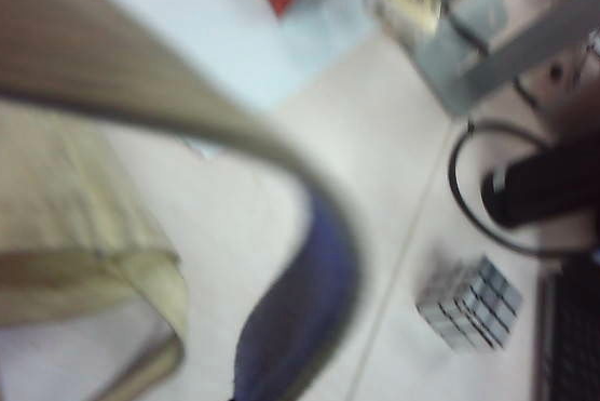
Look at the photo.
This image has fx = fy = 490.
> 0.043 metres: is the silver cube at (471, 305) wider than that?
Yes.
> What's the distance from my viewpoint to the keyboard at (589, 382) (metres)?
~0.534 metres.
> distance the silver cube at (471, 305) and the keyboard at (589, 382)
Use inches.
~8.8 inches.
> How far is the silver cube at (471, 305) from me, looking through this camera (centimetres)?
~42.7 centimetres.
